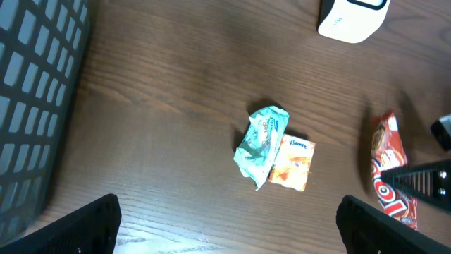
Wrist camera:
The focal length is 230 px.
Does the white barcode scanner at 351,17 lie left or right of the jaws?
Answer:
right
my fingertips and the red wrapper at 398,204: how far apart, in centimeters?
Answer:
33.3 cm
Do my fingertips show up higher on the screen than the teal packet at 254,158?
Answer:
no
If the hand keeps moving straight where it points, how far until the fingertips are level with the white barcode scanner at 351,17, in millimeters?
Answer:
312 mm
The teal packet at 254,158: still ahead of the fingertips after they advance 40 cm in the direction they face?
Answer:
no
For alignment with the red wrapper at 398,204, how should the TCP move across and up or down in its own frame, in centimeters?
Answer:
23.9 cm right, 16.2 cm down
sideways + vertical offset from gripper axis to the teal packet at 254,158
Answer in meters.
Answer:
0.037 m right, 0.100 m down
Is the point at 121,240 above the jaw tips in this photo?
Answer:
no
